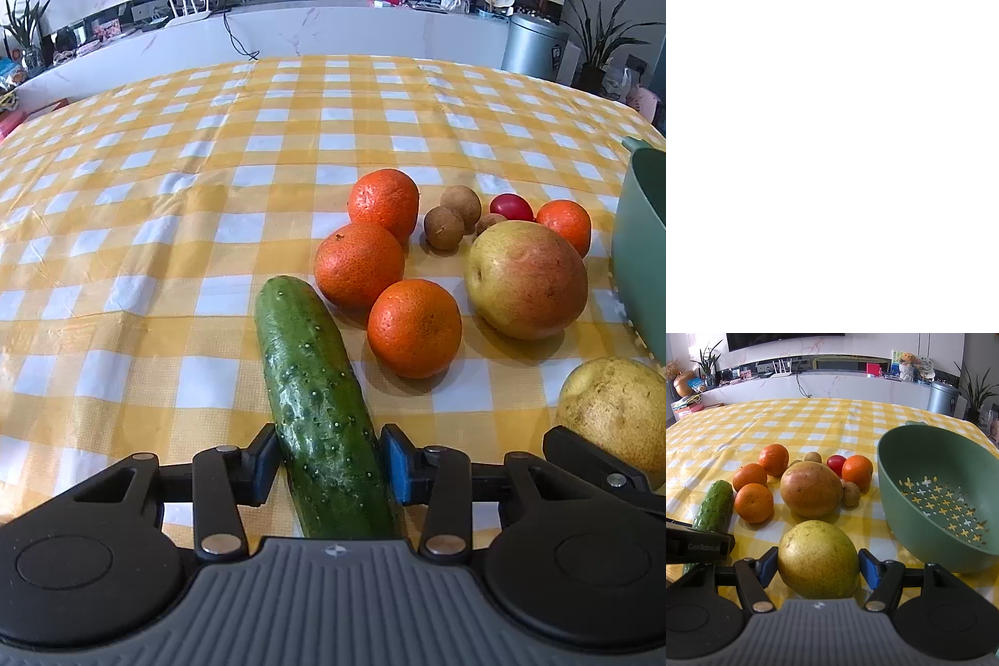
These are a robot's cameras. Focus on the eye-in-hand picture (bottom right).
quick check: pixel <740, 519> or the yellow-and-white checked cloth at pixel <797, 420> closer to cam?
pixel <740, 519>

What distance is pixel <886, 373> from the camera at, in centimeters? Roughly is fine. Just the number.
150

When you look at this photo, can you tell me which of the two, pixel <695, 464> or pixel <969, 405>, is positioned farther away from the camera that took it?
pixel <969, 405>

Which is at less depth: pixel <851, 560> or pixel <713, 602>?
pixel <713, 602>

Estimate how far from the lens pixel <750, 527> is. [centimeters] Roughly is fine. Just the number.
21

